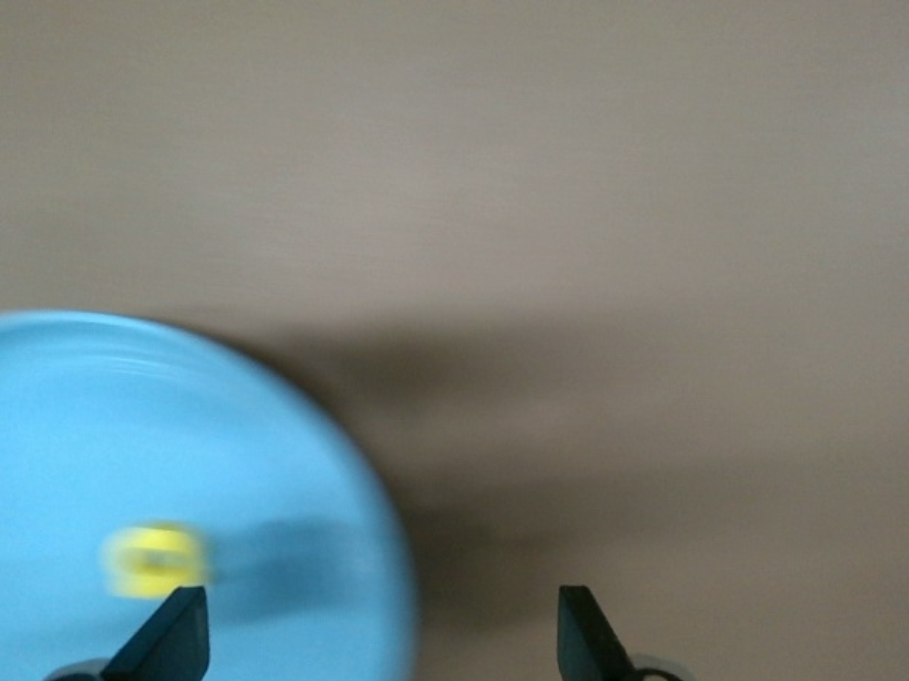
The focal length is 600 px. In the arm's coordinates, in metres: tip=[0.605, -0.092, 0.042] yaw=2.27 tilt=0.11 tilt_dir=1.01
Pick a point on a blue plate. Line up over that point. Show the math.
Blue plate: at (17, 444)
Where the gripper would land: (387, 552)
Error right in the image ≈ -0.122 m
Error up in the image ≈ 0.035 m
Image right, in the arm's axes = (cos(yaw), sin(yaw)) = (cos(2.27), sin(2.27)) = (-0.644, 0.765)
Image up, in the arm's axes = (-sin(yaw), cos(yaw)) = (-0.765, -0.644)
Move = error right · image right + error up · image up = -0.122 · (-0.644, 0.765) + 0.035 · (-0.765, -0.644) = (0.052, -0.116) m
Goal = tip + move = (0.605, -0.092) + (0.052, -0.116) = (0.657, -0.208) m
Length of the move = √(0.052² + (-0.116)²) = 0.127 m
Lined up already (within 0.02 m)? 0.127 ≥ 0.02, so no
